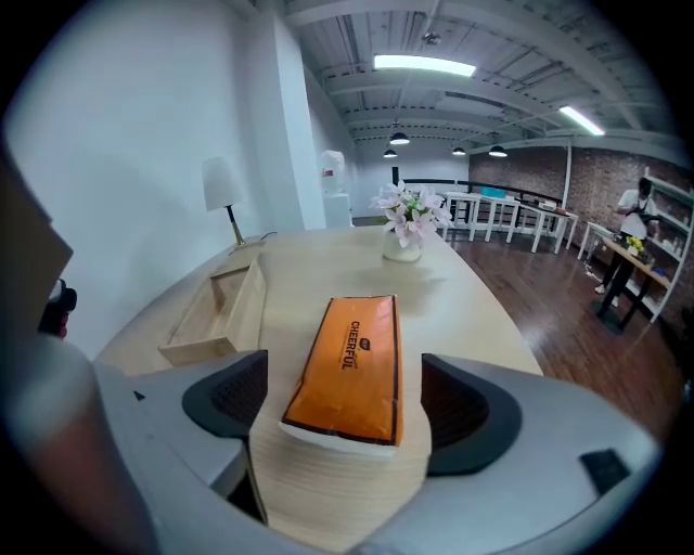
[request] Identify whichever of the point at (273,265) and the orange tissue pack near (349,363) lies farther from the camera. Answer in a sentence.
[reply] Of the point at (273,265) and the orange tissue pack near (349,363), the one with the larger depth is the point at (273,265).
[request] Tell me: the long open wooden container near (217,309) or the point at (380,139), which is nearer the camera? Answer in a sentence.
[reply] Comparing the long open wooden container near (217,309) with the point at (380,139), the nearer to the camera is the long open wooden container near (217,309).
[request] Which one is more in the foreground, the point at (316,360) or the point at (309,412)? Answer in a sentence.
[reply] Between the point at (309,412) and the point at (316,360), the nearer to the camera turns out to be the point at (309,412).
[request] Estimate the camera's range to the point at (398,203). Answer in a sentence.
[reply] The point at (398,203) sits 344 mm from the camera.
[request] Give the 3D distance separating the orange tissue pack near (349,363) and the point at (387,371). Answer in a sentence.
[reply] Taking depth into account, the orange tissue pack near (349,363) and the point at (387,371) are 32 mm apart.
